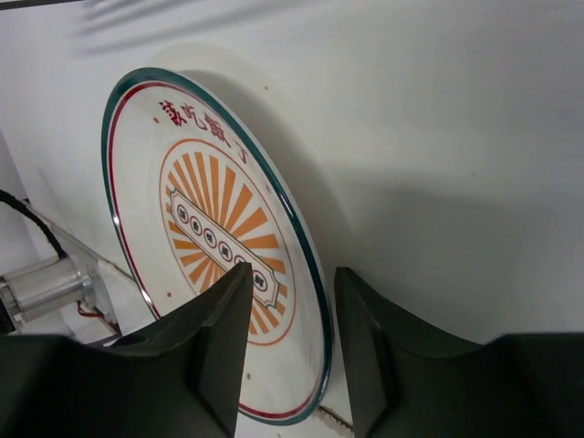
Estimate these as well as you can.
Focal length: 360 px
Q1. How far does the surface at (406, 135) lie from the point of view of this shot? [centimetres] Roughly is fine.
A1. approximately 11 cm

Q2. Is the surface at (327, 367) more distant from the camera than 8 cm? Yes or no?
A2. yes

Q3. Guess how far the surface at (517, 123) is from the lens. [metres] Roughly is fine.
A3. approximately 0.09 m

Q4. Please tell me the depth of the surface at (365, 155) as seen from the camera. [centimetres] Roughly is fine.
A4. approximately 12 cm

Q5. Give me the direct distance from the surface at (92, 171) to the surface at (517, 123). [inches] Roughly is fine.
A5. approximately 13 in

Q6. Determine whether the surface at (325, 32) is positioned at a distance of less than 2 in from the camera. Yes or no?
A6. no

